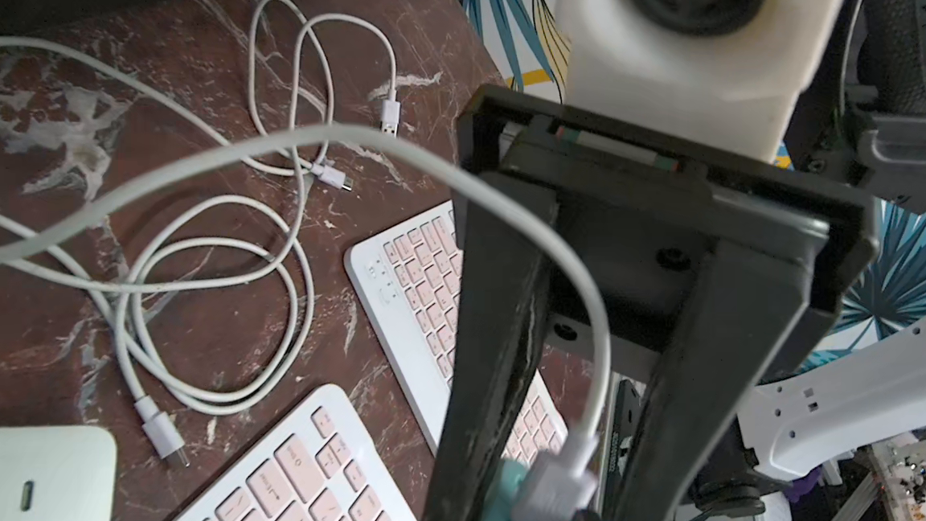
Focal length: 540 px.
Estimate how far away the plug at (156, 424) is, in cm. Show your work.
Actual span: about 3.0 cm
Opposite edges: (142, 397), (178, 462)
Span in the image = sqrt((178 - 142)^2 + (462 - 397)^2) = 74 px
Distance from the camera = focal length * actual span / span in the image = 540 * 3.0 / 74 = 21.9 cm
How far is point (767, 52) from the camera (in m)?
0.069
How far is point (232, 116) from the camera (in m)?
0.314
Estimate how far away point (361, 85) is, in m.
0.423
